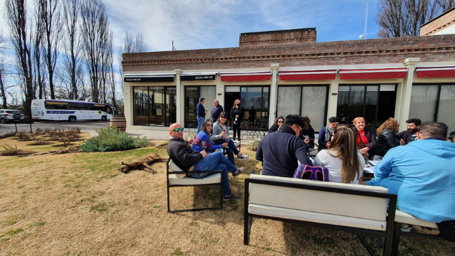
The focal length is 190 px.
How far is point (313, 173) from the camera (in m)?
1.856
